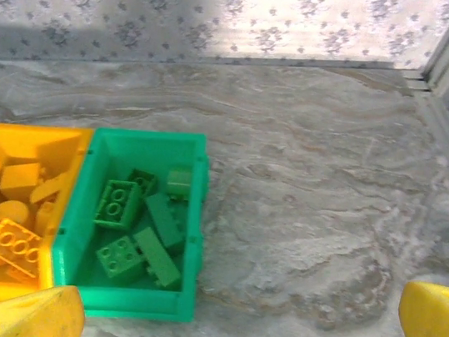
Tell me the actual length of the small green rectangular plastic bin at pixel (117,152). 18.3 cm
Give me the width of the small green rectangular plastic bin at pixel (117,152), please. 12.0 cm
Estimate, in the real 3D scene, the distance from the small green rectangular plastic bin at pixel (117,152) to the small yellow-orange rectangular plastic bin at pixel (25,166). 10.8 cm
Depth estimate for the small yellow-orange rectangular plastic bin at pixel (25,166), please. 36.6 cm
Guess how far the small green rectangular plastic bin at pixel (117,152) is from the lens. 36.4 cm
